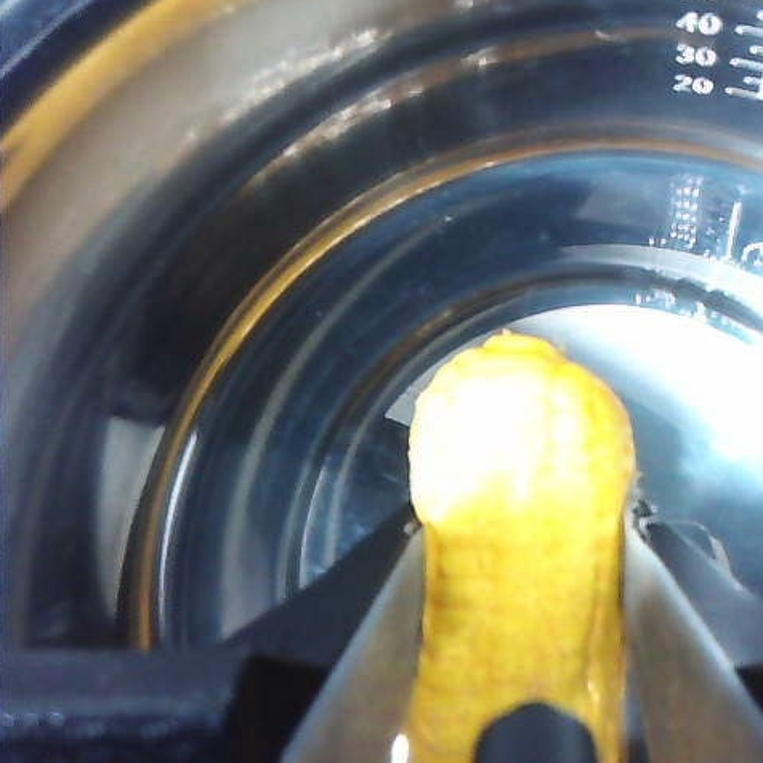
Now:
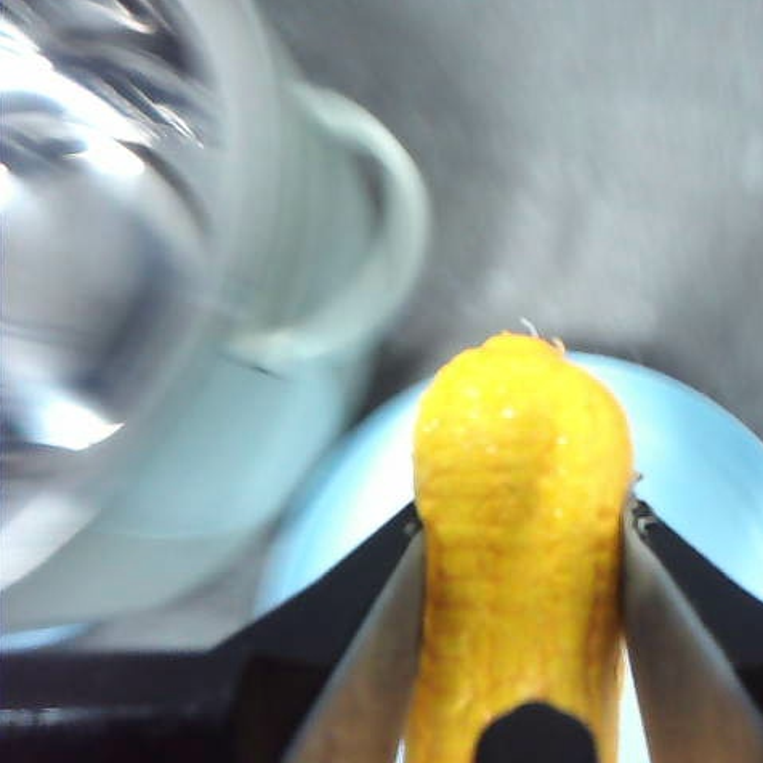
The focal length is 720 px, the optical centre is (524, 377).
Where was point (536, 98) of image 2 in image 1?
out of view
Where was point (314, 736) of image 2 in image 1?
on the gripper
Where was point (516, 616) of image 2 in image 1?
moved
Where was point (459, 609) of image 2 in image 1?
moved
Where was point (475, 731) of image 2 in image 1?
moved
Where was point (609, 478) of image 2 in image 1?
moved
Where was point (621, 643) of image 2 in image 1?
moved
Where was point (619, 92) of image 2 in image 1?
out of view
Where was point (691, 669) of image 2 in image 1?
on the gripper
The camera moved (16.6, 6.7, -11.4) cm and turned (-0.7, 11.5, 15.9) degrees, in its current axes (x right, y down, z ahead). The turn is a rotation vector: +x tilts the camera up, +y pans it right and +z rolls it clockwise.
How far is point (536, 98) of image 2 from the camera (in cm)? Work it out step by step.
Match in image 1: out of view, so can't triangulate
Estimated depth: about 31.6 cm
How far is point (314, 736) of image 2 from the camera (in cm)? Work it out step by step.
Match in image 1: it moves with the camera, so can't triangulate
Estimated depth: about 7.5 cm
